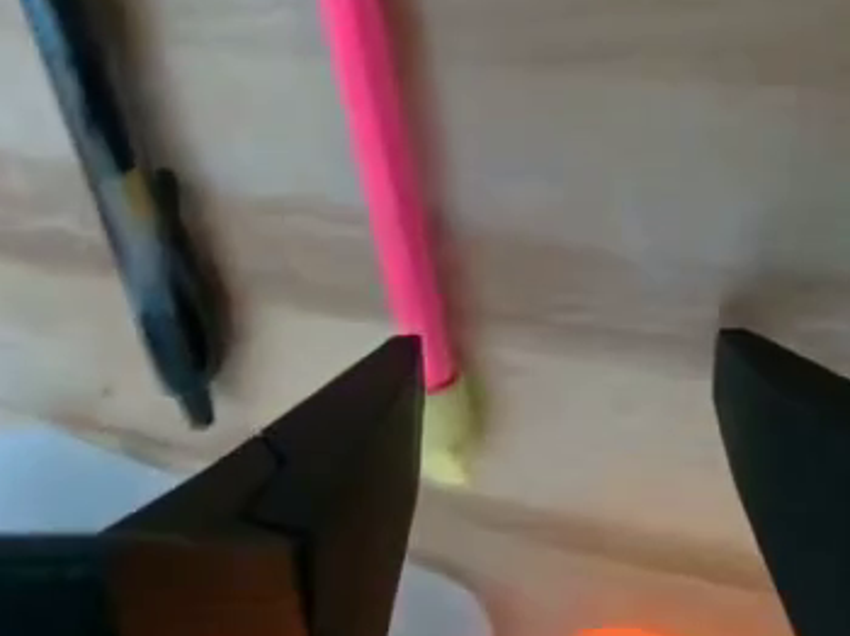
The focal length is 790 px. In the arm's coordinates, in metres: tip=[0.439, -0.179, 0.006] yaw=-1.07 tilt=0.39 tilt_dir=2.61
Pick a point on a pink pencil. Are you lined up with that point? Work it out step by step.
Pink pencil: pixel (418, 299)
Where the gripper would land: (564, 356)
Offset right in the picture ≈ -0.017 m
Offset up in the picture ≈ 0.012 m
Picture right, in the arm's axes = (cos(yaw), sin(yaw)) = (cos(-1.07), sin(-1.07)) = (0.480, -0.877)
Picture up, in the arm's axes = (-sin(yaw), cos(yaw)) = (0.877, 0.480)
Move = offset right × picture right + offset up × picture up = -0.017 × (0.480, -0.877) + 0.012 × (0.877, 0.480) = (0.002, 0.021) m
New position = tip + move = (0.439, -0.179) + (0.002, 0.021) = (0.441, -0.158) m
Distance to move = √(0.002² + 0.021²) = 0.021 m
Lined up (within 0.02 m)? 0.021 ≥ 0.02, so no
